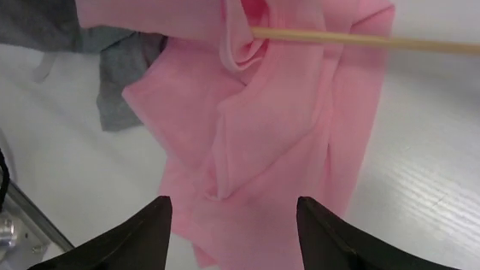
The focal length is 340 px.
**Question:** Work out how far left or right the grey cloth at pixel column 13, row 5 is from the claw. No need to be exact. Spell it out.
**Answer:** nine inches to the left

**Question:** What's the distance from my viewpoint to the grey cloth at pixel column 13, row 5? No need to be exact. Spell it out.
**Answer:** thirteen inches

